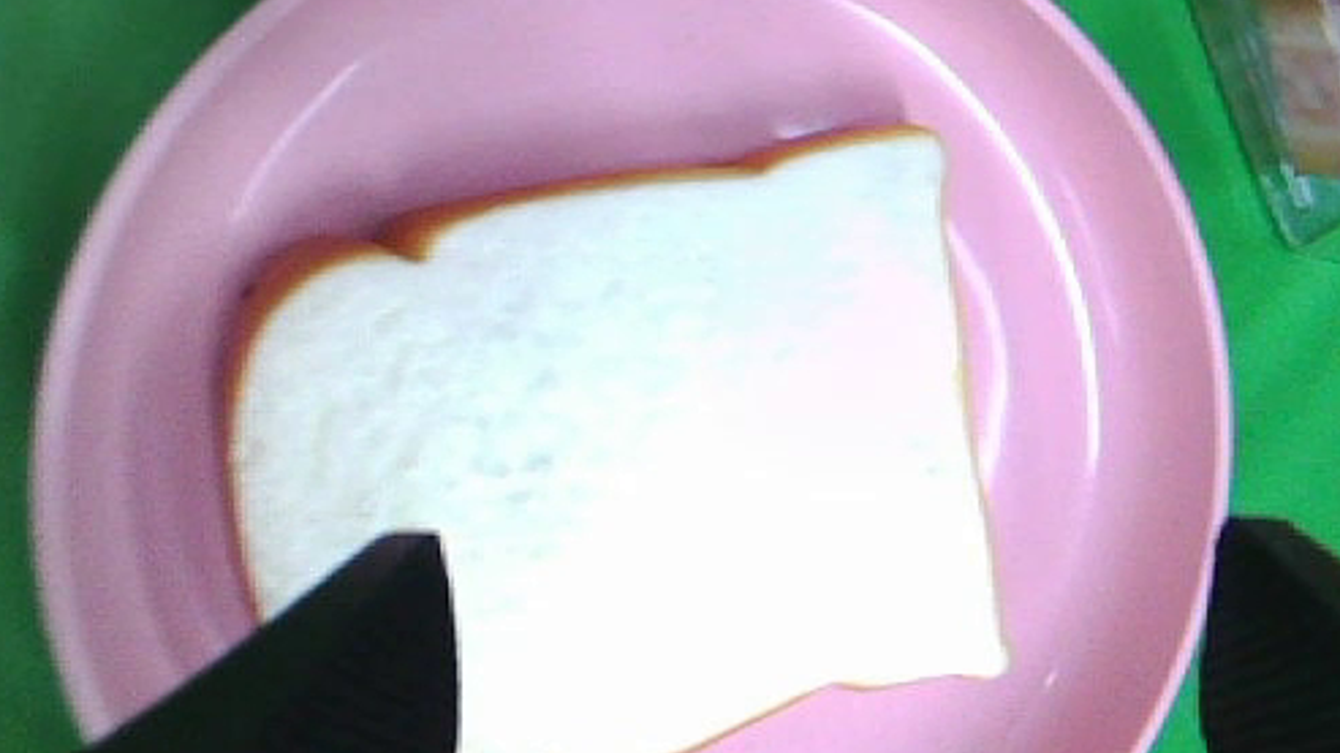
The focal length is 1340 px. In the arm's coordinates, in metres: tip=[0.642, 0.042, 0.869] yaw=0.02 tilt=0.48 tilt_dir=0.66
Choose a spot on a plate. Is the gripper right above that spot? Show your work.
Plate: pixel (664, 6)
Where the gripper would land: (555, 402)
Offset right in the image ≈ 0.022 m
Offset up in the image ≈ 0.067 m
Image right, in the arm's axes = (cos(yaw), sin(yaw)) = (cos(0.02), sin(0.02)) = (1.000, 0.020)
Image up, in the arm's axes = (-sin(yaw), cos(yaw)) = (-0.020, 1.000)
Move = offset right × image right + offset up × image up = 0.022 × (1.000, 0.020) + 0.067 × (-0.020, 1.000) = (0.021, 0.067) m
Goal = tip + move = (0.642, 0.042) + (0.021, 0.067) = (0.663, 0.109) m
Distance to move = √(0.021² + 0.067²) = 0.070 m
Lined up (within 0.02 m)? 0.070 ≥ 0.02, so no
